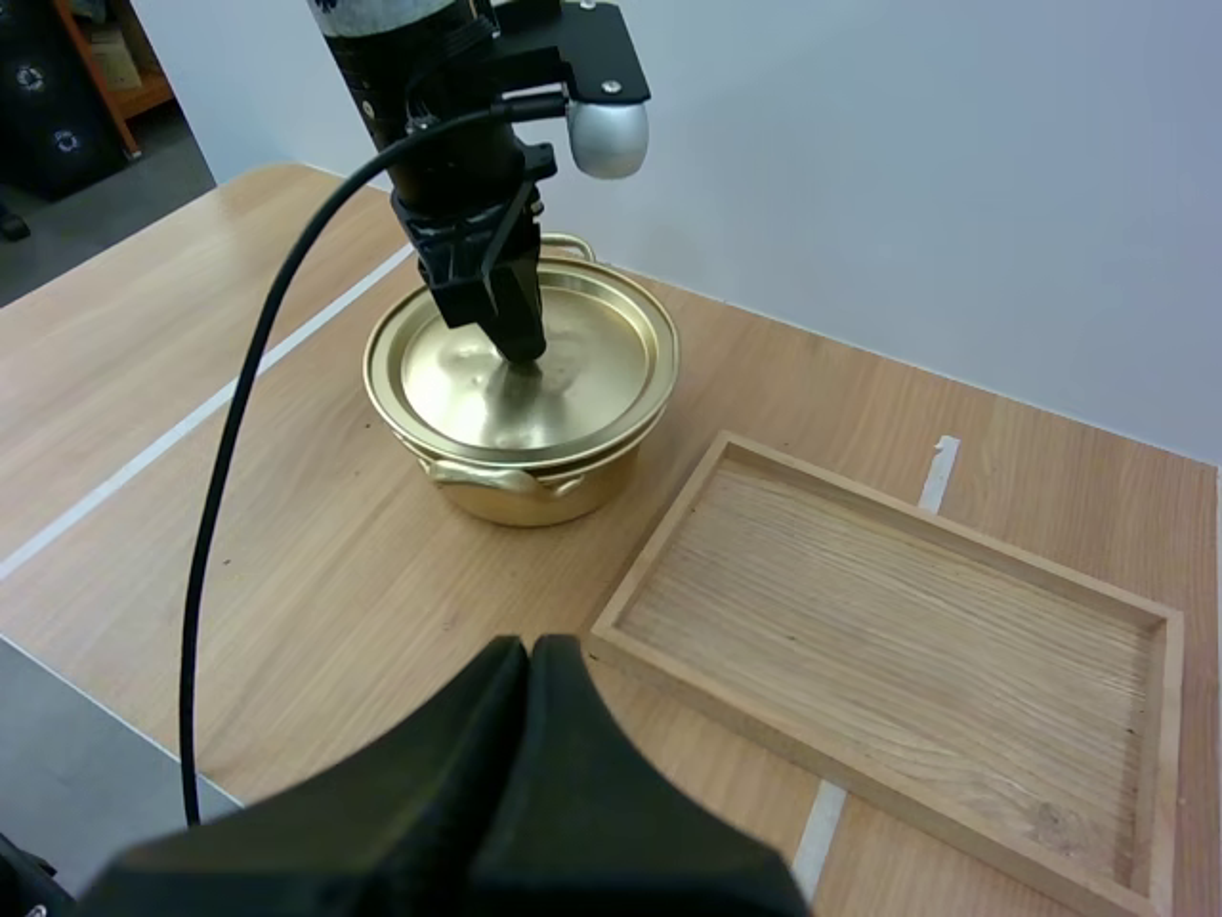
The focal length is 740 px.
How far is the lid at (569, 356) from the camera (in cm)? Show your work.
True size ≈ 17.4 cm
Opposite edges: (376, 407), (675, 329)
Size in the image = √((675 − 376)² + (407 − 329)²) = 309 px
Depth = focal length × true size / size in the image = 740 × 17.4 / 309 = 41.7 cm
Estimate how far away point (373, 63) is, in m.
0.26
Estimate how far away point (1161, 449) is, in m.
0.48
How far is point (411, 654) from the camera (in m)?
0.38
